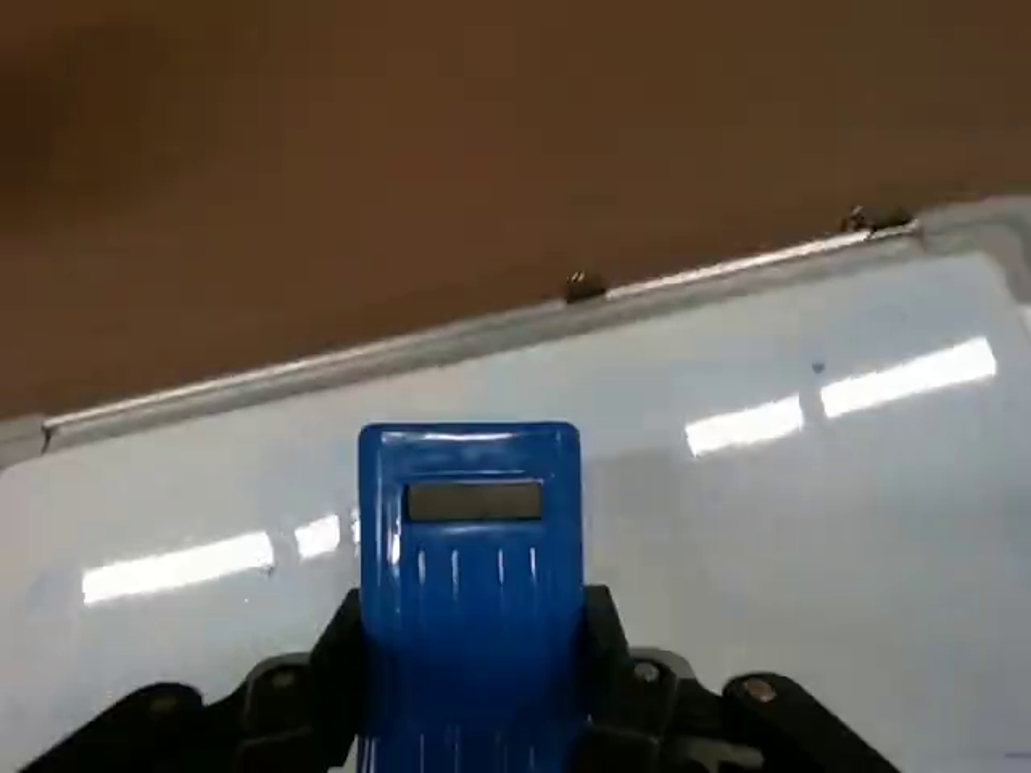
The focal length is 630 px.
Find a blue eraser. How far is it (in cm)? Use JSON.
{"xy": [466, 532], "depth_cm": 12.9}
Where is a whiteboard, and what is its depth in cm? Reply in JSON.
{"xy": [774, 467], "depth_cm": 23.0}
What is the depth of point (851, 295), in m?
0.242
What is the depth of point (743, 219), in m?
0.266
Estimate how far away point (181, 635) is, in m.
0.248
